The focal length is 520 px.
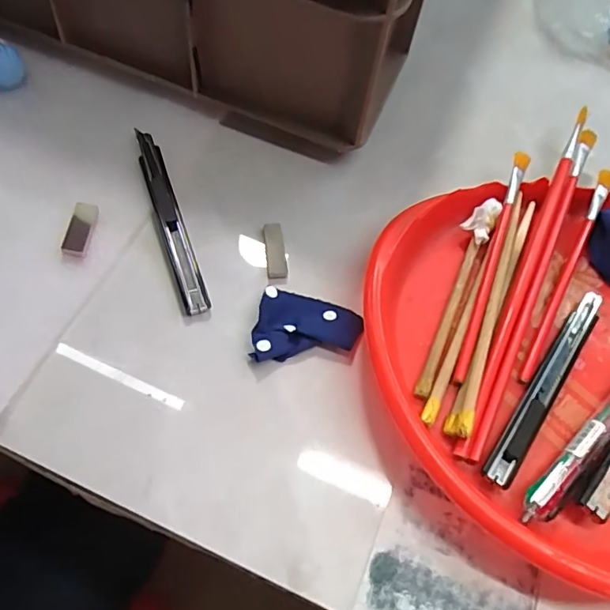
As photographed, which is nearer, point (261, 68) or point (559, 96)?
point (261, 68)

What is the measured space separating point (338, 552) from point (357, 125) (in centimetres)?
25.4

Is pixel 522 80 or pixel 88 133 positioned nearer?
pixel 88 133

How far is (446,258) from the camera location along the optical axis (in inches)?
13.01

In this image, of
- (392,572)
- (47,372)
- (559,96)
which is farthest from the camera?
(559,96)

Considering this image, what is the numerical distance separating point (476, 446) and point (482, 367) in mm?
46

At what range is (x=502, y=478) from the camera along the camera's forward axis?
0.853 ft

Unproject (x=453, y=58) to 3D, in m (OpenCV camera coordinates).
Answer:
(0.126, -0.209, 0.440)

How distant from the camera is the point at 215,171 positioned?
36.3cm

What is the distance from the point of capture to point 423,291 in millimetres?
320

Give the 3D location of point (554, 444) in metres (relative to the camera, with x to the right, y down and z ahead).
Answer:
(0.133, 0.074, 0.276)

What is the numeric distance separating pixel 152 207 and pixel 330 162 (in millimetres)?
127

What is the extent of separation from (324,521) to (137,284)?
0.170m

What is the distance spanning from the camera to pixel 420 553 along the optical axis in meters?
0.254

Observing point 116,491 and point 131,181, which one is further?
point 131,181

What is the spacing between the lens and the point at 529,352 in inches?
11.83

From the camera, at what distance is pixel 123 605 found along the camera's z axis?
16.08 inches

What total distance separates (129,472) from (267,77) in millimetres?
261

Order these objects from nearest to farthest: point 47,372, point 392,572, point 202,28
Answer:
point 392,572, point 47,372, point 202,28

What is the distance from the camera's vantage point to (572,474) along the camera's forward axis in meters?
0.262

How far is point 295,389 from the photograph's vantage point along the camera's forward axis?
28.9 centimetres

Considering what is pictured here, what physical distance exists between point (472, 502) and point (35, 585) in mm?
350

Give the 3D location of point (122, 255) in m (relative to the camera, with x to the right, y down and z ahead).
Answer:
(-0.112, -0.030, 0.317)
